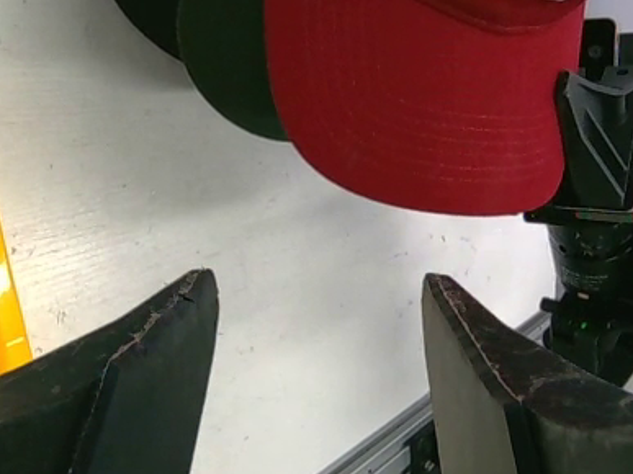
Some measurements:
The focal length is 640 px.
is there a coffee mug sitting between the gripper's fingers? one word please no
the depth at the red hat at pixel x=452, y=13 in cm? 23.4cm
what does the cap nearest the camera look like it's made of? fabric
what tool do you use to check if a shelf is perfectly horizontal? a spirit level
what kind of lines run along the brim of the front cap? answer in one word stitching
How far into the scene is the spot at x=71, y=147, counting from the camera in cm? 33.6cm
